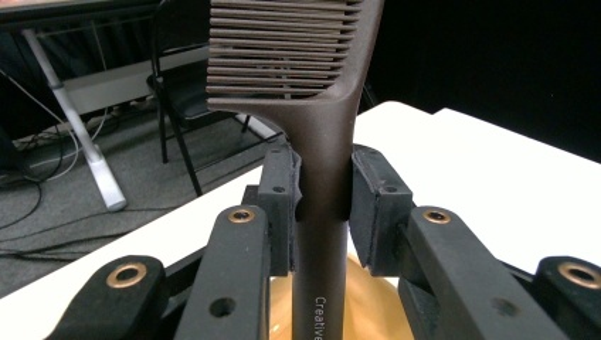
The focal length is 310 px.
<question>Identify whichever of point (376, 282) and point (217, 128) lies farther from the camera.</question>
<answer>point (217, 128)</answer>
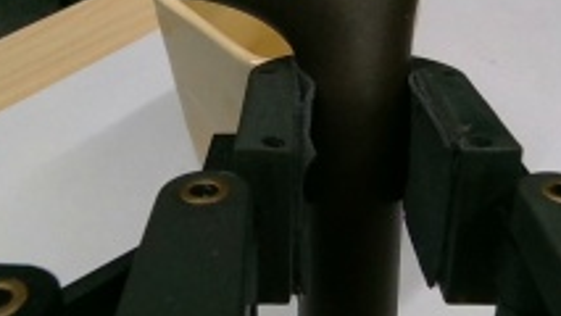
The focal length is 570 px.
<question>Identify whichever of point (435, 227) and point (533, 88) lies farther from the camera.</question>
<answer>point (533, 88)</answer>
